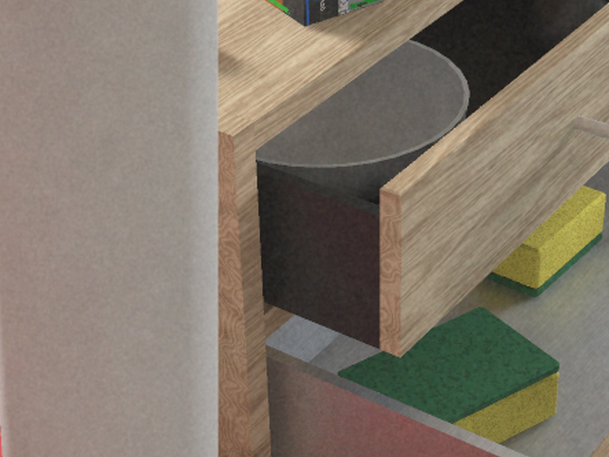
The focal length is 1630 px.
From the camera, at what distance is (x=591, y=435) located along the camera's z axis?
94.0cm

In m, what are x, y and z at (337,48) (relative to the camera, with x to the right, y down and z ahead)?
(0.017, -0.093, 0.848)

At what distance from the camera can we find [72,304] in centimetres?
53.0

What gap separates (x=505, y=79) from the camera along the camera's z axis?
1.052 metres

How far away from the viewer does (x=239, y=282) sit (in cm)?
82.5

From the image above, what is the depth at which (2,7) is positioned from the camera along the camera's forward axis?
494mm

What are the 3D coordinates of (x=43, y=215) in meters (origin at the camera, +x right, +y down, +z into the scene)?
(-0.084, -0.004, 0.518)

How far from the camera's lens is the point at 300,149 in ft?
3.212

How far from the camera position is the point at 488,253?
34.12 inches

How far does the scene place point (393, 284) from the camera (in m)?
0.795

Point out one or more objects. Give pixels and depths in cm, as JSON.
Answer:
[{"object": "sponge", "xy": [469, 376], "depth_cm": 92.6}]
